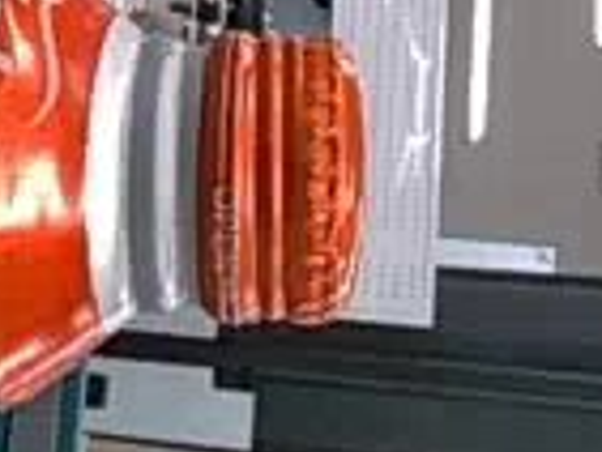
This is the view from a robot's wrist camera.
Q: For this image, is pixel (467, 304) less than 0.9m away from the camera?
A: no
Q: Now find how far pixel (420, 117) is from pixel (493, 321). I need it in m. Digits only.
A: 0.36
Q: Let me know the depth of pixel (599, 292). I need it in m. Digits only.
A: 1.71
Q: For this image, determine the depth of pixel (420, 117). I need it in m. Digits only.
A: 1.61
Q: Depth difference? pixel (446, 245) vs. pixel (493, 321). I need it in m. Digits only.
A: 0.55
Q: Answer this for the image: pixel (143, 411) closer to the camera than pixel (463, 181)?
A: yes
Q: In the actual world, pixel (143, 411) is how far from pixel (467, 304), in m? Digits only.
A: 0.95
